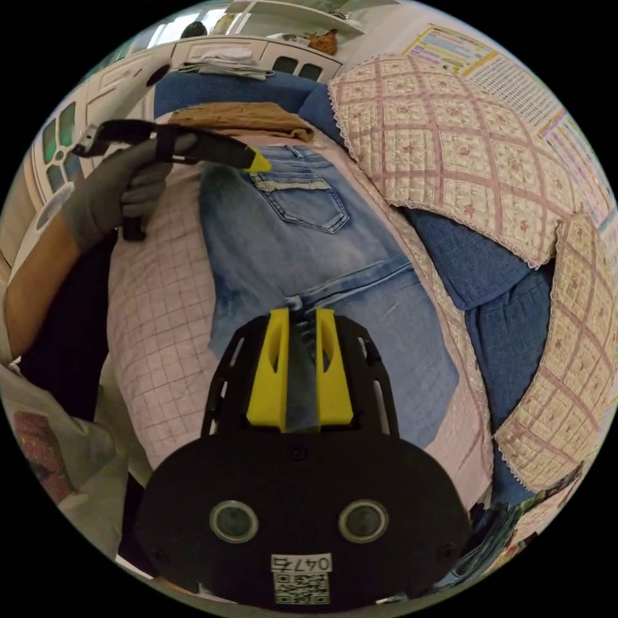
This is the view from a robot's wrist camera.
| camera range to pixel (x=245, y=186) (mm) | 214 |
| distance camera to pixel (x=215, y=340) (mm) | 154 |
| pixel (x=312, y=174) camera depth (mm) | 276 |
| sensor-to-pixel (x=206, y=258) distance (mm) | 178 |
| depth of pixel (x=342, y=160) (mm) | 381 |
| pixel (x=202, y=247) camera range (mm) | 180 |
| range pixel (x=213, y=340) to pixel (x=215, y=340) (mm) | 2 |
